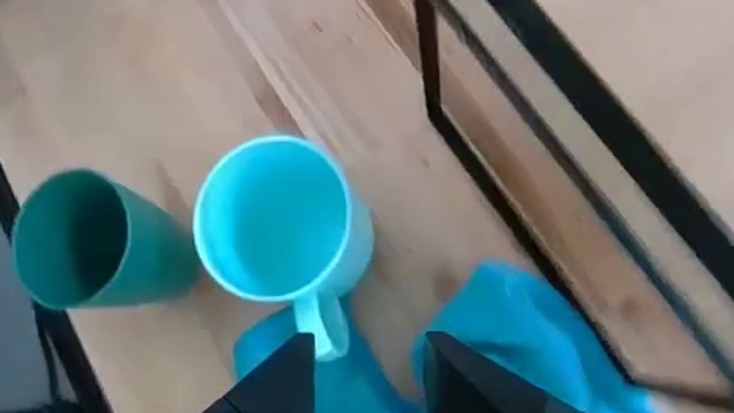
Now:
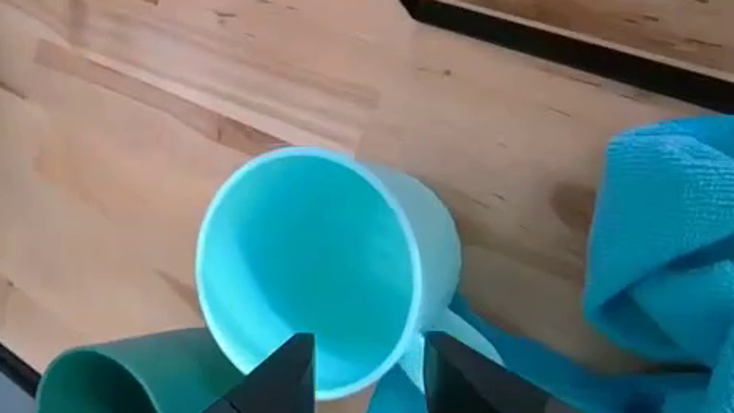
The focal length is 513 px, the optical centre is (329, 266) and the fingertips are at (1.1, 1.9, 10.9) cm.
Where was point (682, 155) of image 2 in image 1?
[512, 289]
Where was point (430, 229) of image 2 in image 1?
[357, 246]
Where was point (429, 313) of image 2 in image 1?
[325, 290]
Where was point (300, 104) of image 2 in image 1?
[326, 115]
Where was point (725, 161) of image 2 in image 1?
[527, 304]
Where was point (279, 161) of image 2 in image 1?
[302, 148]
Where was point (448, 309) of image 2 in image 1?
[337, 298]
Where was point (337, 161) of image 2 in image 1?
[336, 173]
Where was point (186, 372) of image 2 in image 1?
[153, 236]
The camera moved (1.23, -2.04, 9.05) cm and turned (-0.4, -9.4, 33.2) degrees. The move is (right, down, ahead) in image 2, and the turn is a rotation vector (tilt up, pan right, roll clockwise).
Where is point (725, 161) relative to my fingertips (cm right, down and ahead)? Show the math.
In image 1: (527, 304)
Lens distortion: small
Without the rotation = (527, 304) rotated by (0.4, 9.4, -33.2) degrees = (613, 154)
Shift in x = 613 − 725 = -112 px
Pixels from centre = 613 − 329 = 284 px
Depth = (focal length × move right − pixels from centre × move ahead) / shift = (513 × 1.23 − 284 × 9.05) / (-112) = (630.99 − 2570.2) / (-112) = -1939.21 / (-112) = 17.3 cm
Right of the camera ≈ 13.5 cm
Down from the camera ≈ -3.6 cm
From the fingertips = (right, down, depth) − fingertips = (13.5, -3.6, 17.3) − (1.1, 1.9, 10.9) = (12.4, -5.5, 6.4) cm
Between the fingers? no
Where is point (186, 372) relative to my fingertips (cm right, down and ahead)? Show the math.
In image 1: (153, 236)
Lens distortion: small
Without the rotation = (153, 236) rotated by (0.4, 9.4, -33.2) degrees = (249, 308)
Shift in y = 308 − 372 = -64 px
Pixels from centre = 308 − 266 = 42 px
Depth = (focal length × move down − pixels from centre × move ahead) / shift = (513 × (-2.04) − 42 × 9.05) / (-64) = (-1046.52 − 380.1) / (-64) = -1426.62 / (-64) = 22.3 cm
Right of the camera = (x − centre x) × depth / focal length = (186 − 329) × 22.3 / 513 = -6.2 cm
Down from the camera = (y − centre y) × depth / focal length = (372 − 266) × 22.3 / 513 = 4.6 cm
From the fingertips = (right, down, depth) − fingertips = (-6.2, 4.6, 22.3) − (1.1, 1.9, 10.9) = (-7.3, 2.7, 11.4) cm
Between the fingers? no
